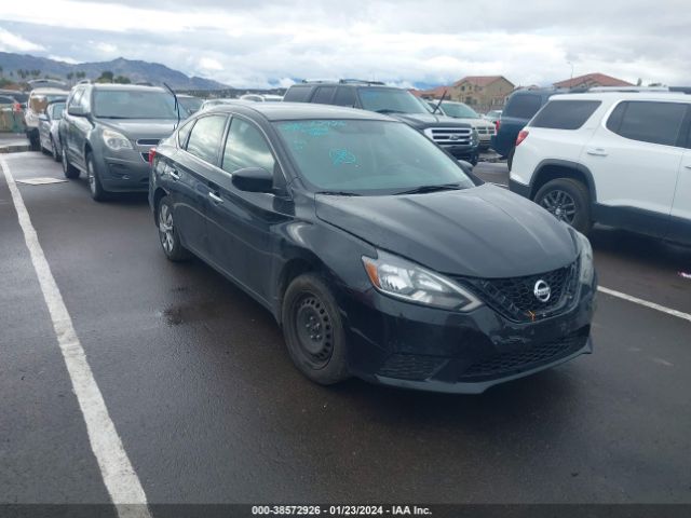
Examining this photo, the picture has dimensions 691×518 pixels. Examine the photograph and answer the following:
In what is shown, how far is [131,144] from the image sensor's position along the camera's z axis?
876cm

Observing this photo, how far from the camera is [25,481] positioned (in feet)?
8.85

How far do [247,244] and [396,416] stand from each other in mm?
1702

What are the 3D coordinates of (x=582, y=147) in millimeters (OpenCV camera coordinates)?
(2987, -1408, 7117)

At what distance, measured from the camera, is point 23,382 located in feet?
11.8

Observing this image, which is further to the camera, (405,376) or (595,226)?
(595,226)

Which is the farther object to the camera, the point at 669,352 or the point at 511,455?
the point at 669,352

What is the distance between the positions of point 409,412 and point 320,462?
716 millimetres

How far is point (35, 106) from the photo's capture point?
16.5 meters

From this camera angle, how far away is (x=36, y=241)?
22.6 ft

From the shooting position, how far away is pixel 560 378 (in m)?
3.83

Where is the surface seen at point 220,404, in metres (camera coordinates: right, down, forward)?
(-0.76, 0.88, 3.43)

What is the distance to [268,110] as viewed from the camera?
4.62 m

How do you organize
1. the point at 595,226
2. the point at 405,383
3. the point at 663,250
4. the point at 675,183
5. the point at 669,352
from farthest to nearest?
the point at 595,226 > the point at 663,250 > the point at 675,183 > the point at 669,352 > the point at 405,383

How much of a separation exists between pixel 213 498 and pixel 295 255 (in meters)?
1.53

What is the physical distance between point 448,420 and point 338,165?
1.95 m

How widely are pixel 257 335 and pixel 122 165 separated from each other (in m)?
5.53

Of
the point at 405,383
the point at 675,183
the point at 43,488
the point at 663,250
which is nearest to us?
the point at 43,488

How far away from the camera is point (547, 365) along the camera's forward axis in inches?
130

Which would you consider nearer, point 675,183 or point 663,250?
point 675,183

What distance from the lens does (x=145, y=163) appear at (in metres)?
8.78

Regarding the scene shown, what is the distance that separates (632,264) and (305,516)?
5.52 m

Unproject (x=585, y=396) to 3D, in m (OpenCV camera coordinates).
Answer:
(1.53, 0.88, 3.61)
